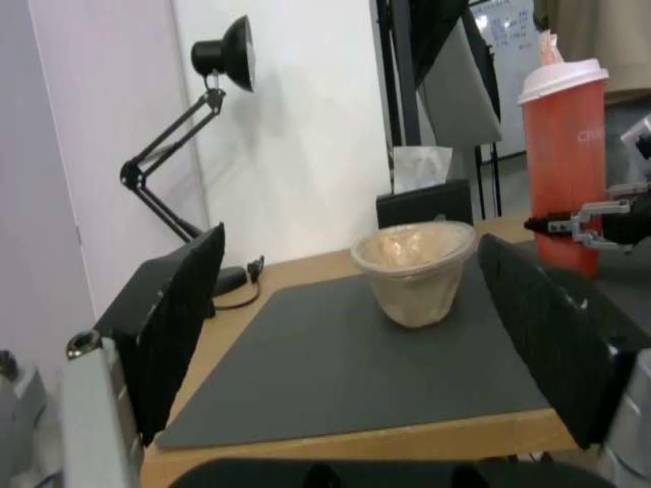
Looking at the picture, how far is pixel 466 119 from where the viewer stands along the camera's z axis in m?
1.813

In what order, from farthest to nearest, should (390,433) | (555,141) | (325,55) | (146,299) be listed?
(325,55) > (555,141) > (390,433) > (146,299)

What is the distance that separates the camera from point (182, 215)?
947 mm

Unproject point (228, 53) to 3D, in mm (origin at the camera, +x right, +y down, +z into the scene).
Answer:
(-216, -316, 723)

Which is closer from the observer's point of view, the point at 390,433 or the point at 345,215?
the point at 390,433

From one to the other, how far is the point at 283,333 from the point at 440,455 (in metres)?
0.254

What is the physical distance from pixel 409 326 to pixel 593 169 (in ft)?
0.821

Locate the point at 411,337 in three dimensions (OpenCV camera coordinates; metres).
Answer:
(0.095, 0.078, 0.361)

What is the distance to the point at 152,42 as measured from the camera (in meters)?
0.931

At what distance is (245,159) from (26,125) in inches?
24.09

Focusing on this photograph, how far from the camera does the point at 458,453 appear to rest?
241 millimetres

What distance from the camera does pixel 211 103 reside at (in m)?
0.751

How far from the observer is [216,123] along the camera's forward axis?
0.932m

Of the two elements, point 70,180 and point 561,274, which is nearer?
point 561,274

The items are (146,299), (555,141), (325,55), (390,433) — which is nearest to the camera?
(146,299)

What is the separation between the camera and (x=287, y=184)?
91.9 centimetres

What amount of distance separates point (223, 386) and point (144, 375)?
294 millimetres

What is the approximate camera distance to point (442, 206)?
696 millimetres

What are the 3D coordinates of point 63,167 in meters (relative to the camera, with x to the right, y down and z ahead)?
(-0.819, -0.178, 1.009)

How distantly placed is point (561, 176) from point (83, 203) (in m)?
1.222

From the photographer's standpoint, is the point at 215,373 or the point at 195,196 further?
the point at 195,196

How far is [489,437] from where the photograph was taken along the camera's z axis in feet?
0.773

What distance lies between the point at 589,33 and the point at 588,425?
133.9cm
